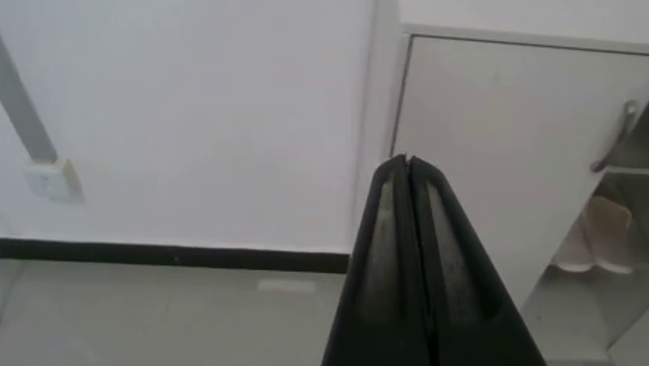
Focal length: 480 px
> the camera and the pale slippers at (606,235) more than 38 centimetres apart? True or false?
true
> In this image, which is closer: point (137,272) or point (646,303)?
point (646,303)
> how far between the pale slippers at (606,235) and point (595,78)
45.9 centimetres
> Which is nearer to the camera, would you say: point (419,136) or point (347,12)?
point (419,136)
> Give me the direct distance from point (137,272) to point (347,12).
74.0 centimetres
> Which of the two, point (493,189) or point (71,306), is further from the camera?
point (71,306)
> What's the depth of point (595,78) in this frame?
41.0 centimetres
> What is the distance between point (71,306) and point (493,189), measured point to point?
90.9 centimetres
